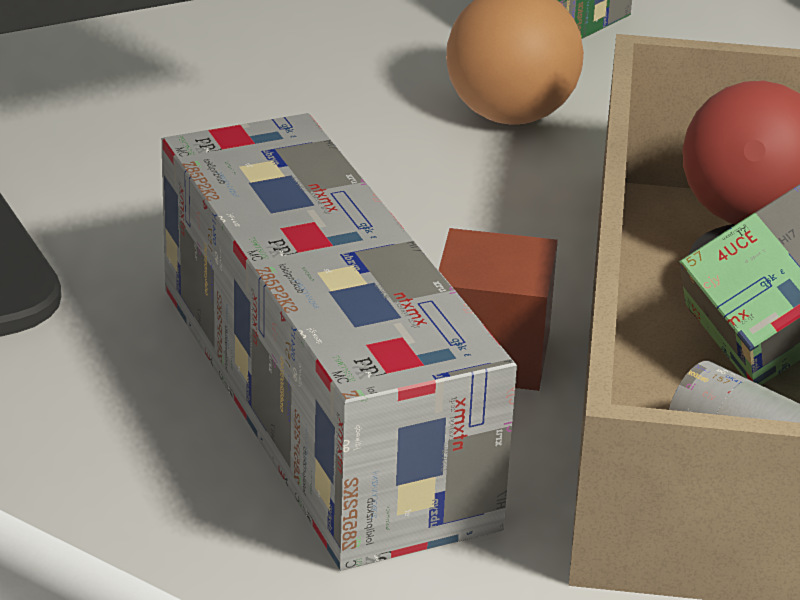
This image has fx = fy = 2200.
farthest of the ball at (514,58) and the box at (337,340): The ball
d(the box at (337,340), the block at (506,291)): 11 centimetres
pixel (690,208) minus pixel (273,248) depth: 18 centimetres
camera-to-block at (506,291) distance: 87 centimetres
far object pixel (634,319) vs pixel (349,550): Pixel (634,319)
measured distance pixel (388,345) to pixel (690,208): 28 centimetres
point-to-point distance pixel (603,197)–the ball at (514,58): 18 centimetres
pixel (388,345) depth from viewpoint: 78 centimetres
